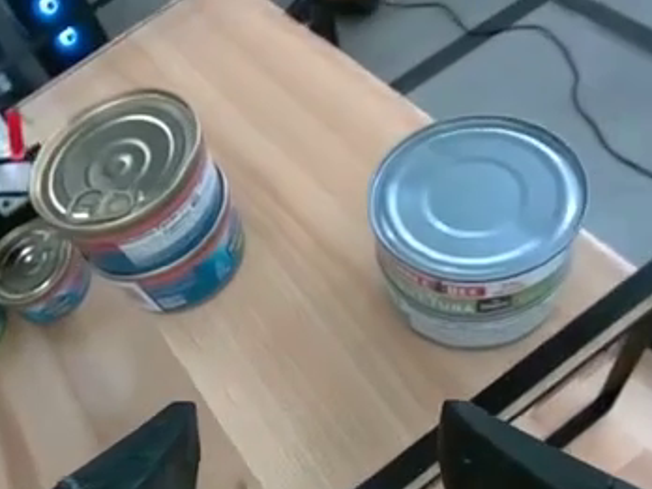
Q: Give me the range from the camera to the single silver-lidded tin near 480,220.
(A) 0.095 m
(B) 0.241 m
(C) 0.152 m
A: (B)
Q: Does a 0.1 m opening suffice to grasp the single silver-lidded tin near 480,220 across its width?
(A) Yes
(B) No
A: (A)
